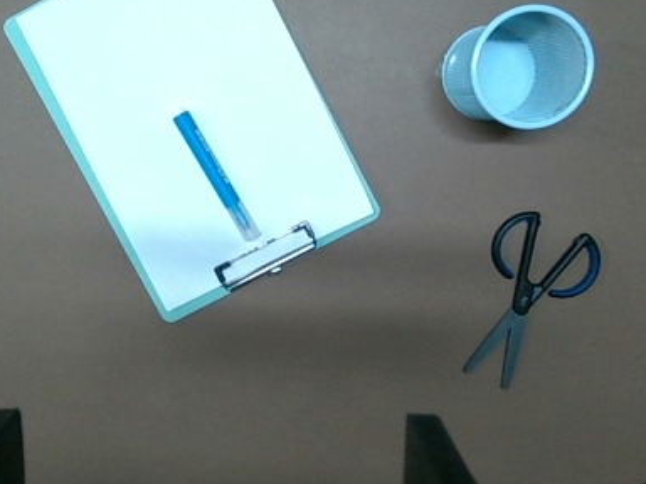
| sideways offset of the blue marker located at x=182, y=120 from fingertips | Left by 6 cm |
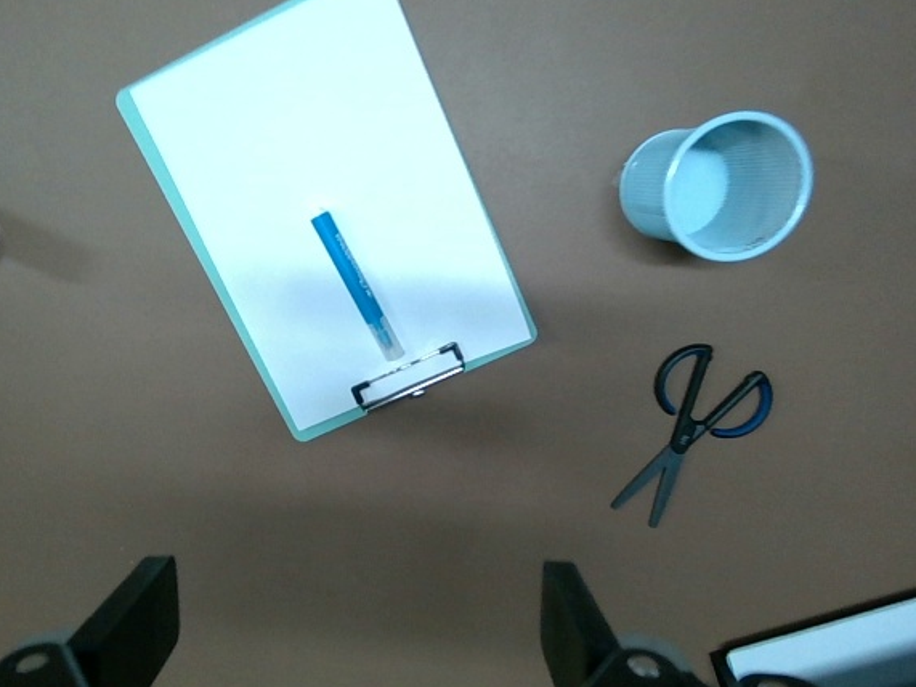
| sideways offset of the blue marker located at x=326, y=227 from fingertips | Left by 5 cm |
